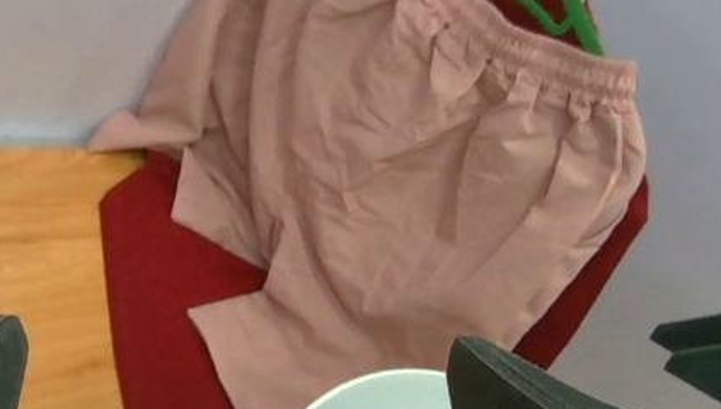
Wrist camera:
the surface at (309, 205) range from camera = 73.5 centimeters.
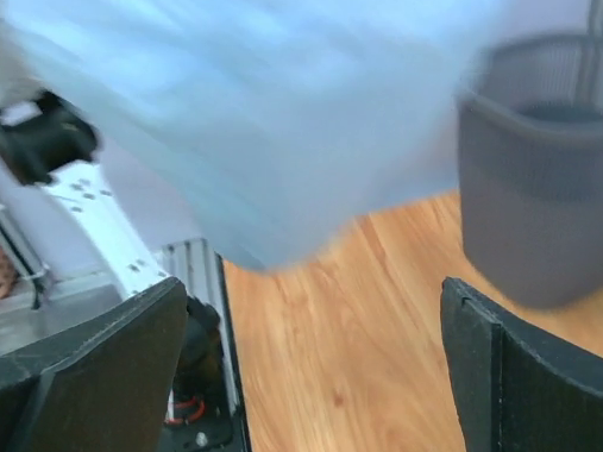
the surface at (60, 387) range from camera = 8.3 centimeters.
